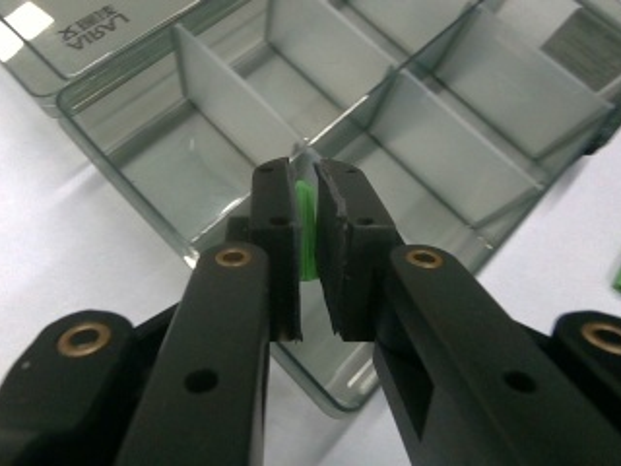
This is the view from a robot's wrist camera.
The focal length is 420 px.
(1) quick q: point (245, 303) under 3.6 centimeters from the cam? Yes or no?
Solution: No.
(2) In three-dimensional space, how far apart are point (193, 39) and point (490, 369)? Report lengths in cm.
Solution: About 13.3 centimeters apart.
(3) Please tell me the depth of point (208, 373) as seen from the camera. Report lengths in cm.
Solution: Around 5.3 centimeters.
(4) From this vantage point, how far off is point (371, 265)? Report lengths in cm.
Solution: Close to 8.3 centimeters.
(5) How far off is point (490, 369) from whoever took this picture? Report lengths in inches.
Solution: Roughly 2.1 inches from the viewpoint.
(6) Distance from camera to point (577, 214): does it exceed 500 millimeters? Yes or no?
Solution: No.
